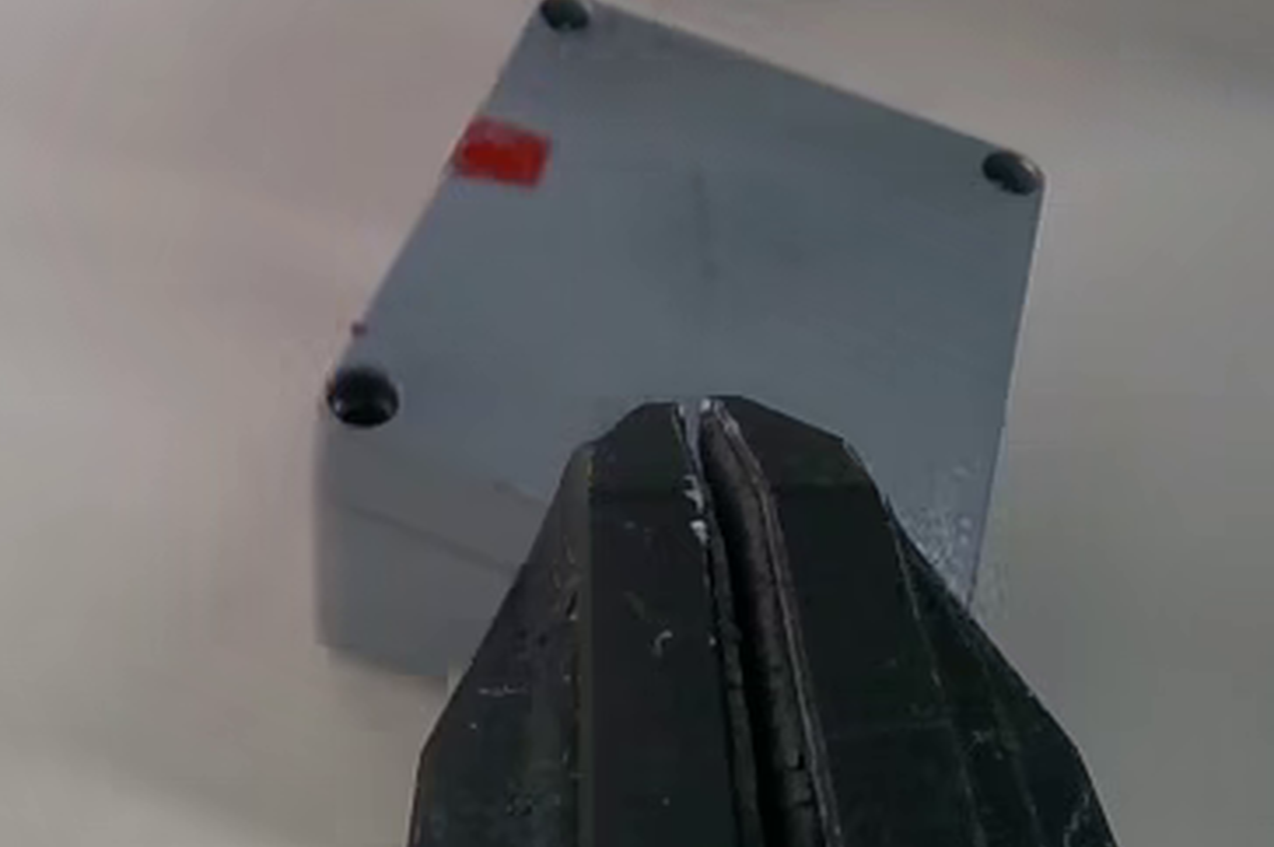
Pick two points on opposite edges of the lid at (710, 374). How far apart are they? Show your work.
True span ≈ 7.0 cm
Edges: (365, 310), (1001, 429)
Span in pixels = √((1001 - 365)² + (429 - 310)²) = 647 px
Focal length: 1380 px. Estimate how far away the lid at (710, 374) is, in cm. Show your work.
Distance = focal length · true span / span in pixels = 1380 · 7.0 / 647 = 14.9 cm
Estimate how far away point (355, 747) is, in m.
0.159
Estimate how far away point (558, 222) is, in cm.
15.4
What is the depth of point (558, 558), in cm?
7.4
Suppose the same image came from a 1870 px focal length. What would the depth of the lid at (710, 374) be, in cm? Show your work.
Distance = focal length · true span / span in pixels = 1870 · 7.0 / 647 = 20.2 cm
